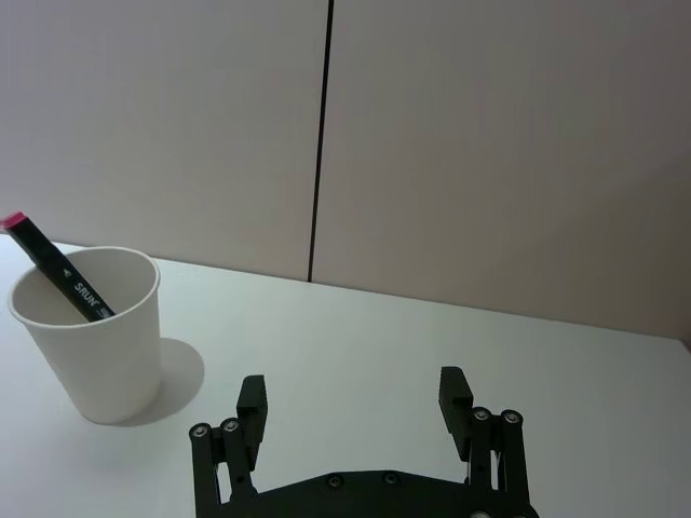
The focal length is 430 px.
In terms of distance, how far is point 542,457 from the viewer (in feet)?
1.13

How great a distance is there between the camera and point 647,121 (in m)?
0.34

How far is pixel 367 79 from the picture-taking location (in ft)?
1.17

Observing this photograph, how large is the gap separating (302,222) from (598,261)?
0.30 m

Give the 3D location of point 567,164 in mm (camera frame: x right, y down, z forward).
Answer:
(198, -84, 374)

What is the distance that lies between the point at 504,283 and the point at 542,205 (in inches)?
3.80

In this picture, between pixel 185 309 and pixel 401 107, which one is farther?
pixel 185 309

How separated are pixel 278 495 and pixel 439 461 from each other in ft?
0.83

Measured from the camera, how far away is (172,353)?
15.26 inches

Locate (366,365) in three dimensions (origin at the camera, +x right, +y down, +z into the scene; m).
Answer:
(0.022, 0.099, 0.400)

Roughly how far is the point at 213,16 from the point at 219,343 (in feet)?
0.93

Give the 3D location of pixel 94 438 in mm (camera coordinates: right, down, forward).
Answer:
(-187, 134, 316)

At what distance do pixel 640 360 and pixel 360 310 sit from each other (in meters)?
0.30

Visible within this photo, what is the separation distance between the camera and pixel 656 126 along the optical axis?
344 mm

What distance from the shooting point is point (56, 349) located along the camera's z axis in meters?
0.26

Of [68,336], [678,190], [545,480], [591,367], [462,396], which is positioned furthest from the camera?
[591,367]

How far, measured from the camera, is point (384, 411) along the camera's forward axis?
36.2cm

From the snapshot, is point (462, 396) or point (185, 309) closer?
point (462, 396)

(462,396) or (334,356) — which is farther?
(334,356)

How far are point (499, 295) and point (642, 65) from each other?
0.802ft

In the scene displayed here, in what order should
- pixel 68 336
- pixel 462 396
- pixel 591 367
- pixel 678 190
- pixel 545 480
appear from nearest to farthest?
pixel 462 396, pixel 68 336, pixel 545 480, pixel 678 190, pixel 591 367

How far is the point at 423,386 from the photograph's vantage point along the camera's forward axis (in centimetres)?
38.7

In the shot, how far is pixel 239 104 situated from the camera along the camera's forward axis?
38.2 cm
